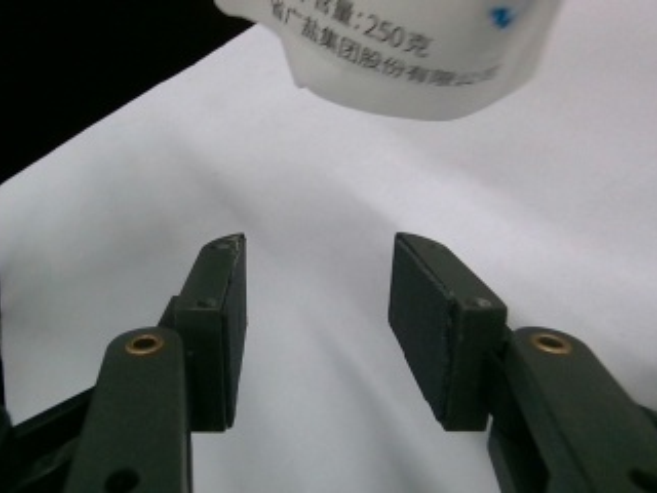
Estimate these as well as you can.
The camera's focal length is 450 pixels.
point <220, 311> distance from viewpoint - 7 cm
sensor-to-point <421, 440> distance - 15 cm
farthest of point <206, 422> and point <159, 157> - Point <159, 157>
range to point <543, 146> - 21 cm
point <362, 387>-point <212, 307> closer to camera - Point <212, 307>
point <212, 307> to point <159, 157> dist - 28 cm
